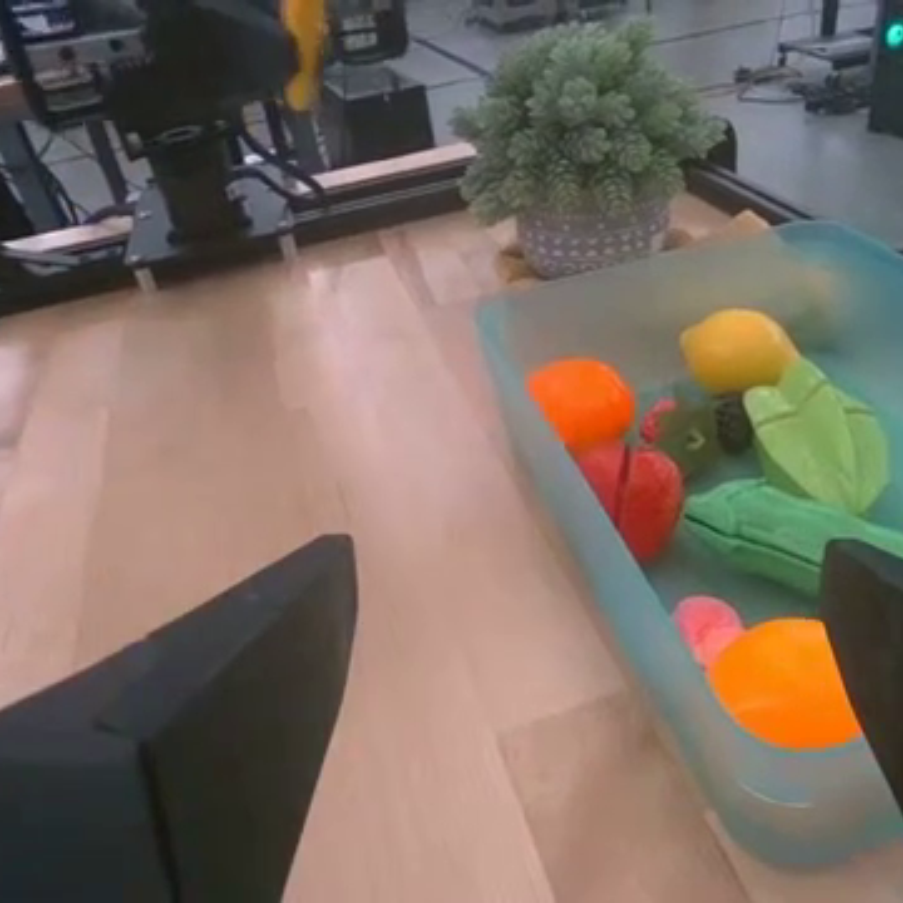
Operator: Should the robot move its gripper left or right to line up with the orange fruit at (778, 688)?
A: right B: left
Robot: A
Operator: If you start at the orange fruit at (778, 688) and move toward the green pod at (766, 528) in the picture, do you go down or up?
A: down B: up
Robot: B
Operator: From the wrist camera's view, toward which side should the green pod be moved to get in line with the gripper?
A: left B: right
Robot: A
